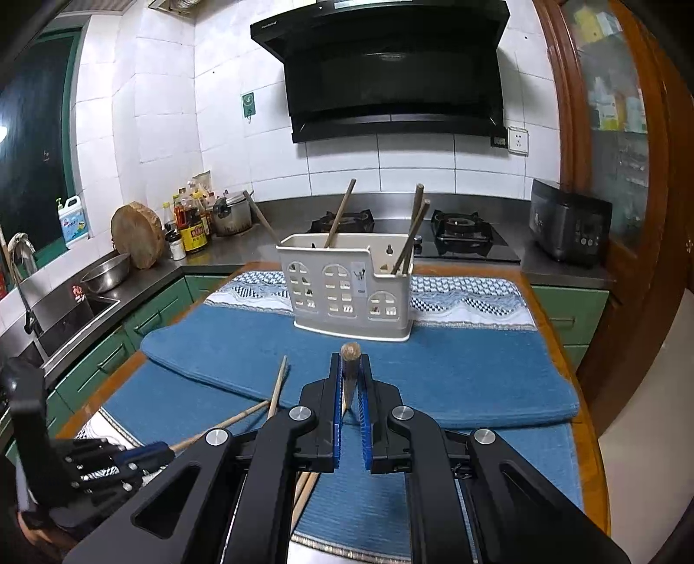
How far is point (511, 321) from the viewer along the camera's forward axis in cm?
38.4

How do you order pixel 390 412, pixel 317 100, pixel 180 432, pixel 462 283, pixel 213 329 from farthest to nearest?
pixel 317 100 → pixel 462 283 → pixel 213 329 → pixel 180 432 → pixel 390 412

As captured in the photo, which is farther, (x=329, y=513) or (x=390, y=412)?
(x=329, y=513)

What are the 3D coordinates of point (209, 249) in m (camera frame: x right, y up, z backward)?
(-0.580, 0.195, -1.024)

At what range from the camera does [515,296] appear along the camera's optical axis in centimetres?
44.0

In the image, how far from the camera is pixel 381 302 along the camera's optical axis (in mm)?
361

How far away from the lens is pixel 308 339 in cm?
41.0

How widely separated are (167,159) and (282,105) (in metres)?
0.633

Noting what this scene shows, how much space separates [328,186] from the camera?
1154mm

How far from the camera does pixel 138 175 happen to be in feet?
2.775

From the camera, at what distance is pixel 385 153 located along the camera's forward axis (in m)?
1.016

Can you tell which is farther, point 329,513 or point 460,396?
point 460,396

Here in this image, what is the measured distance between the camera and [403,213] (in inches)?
43.40

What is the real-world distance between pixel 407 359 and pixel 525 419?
180 mm

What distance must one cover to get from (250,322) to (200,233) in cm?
78.6

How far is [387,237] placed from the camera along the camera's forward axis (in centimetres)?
37.1

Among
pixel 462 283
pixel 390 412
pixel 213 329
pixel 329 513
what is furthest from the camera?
pixel 462 283

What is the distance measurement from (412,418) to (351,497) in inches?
7.67

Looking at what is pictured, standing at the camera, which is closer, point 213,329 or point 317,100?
point 213,329

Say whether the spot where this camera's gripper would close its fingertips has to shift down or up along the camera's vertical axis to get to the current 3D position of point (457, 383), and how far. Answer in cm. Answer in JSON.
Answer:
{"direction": "down", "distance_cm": 7.2}

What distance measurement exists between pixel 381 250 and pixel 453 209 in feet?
2.707

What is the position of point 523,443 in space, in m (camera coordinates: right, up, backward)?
(0.193, -0.161, -0.209)

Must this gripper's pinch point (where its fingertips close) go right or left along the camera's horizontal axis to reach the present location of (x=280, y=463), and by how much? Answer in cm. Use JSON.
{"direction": "left", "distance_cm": 1.8}

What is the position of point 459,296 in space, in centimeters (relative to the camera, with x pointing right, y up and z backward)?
(20.7, -0.2, -45.8)

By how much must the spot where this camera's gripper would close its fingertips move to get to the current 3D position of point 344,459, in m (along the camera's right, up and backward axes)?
(-0.002, -0.132, -0.109)

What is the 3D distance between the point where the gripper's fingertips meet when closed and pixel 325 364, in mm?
239

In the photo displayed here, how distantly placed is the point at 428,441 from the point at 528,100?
51.59 inches
